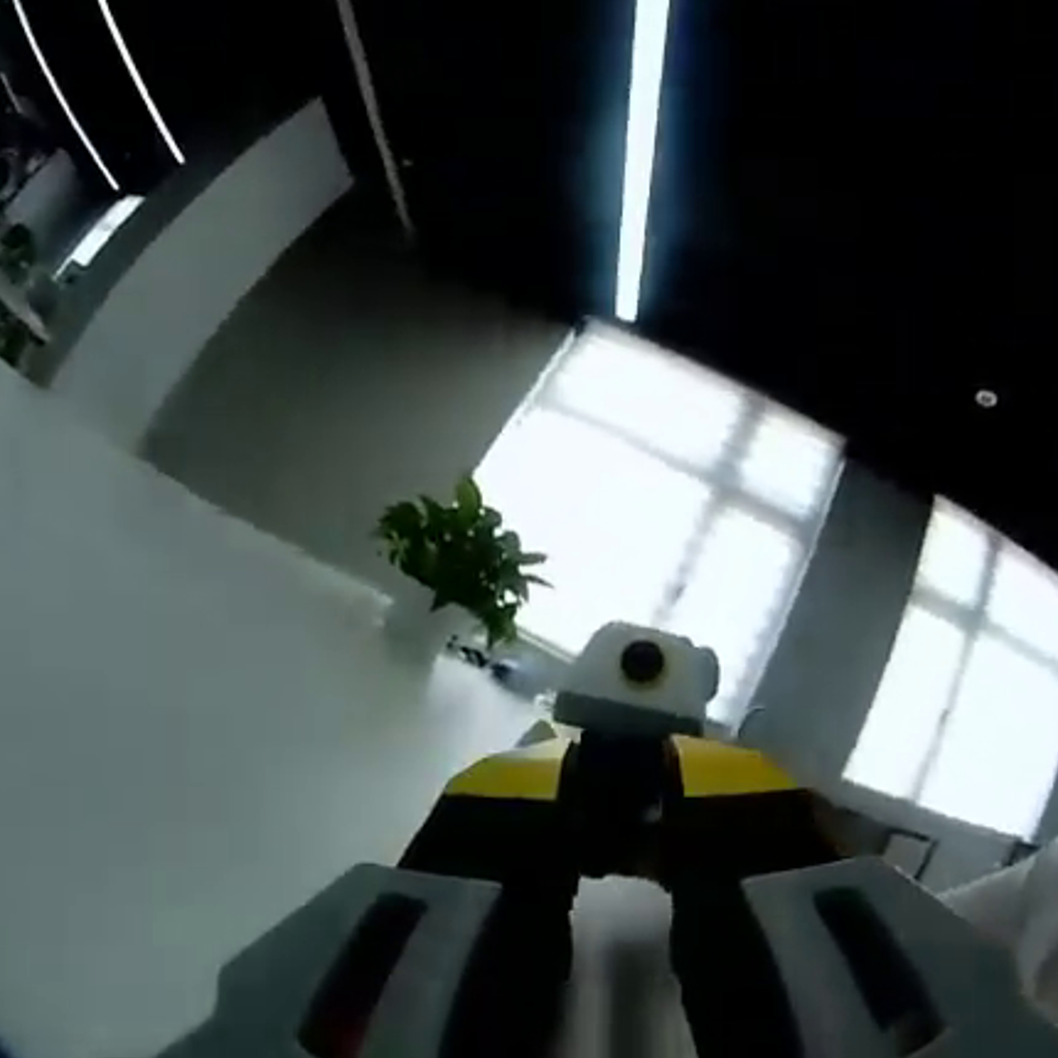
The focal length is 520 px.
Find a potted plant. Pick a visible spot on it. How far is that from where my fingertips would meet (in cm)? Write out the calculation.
Where the fingertips would meet: at (594, 701), depth ≈ 12.4 cm
Potted plant: at (458, 547), depth ≈ 100.0 cm
Forward = object depth - fingertip depth = 100.0 - 12.4 = 87.6 cm
Right of the fingertips ≈ -28.5 cm
Down from the fingertips ≈ 4.2 cm
Total distance = √(forward² + right² + down²) = √(87.6² + (-28.5)² + 4.2²) = 92.2 cm
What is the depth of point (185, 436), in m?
2.450
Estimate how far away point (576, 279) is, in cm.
279.0
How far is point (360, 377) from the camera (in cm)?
266.4
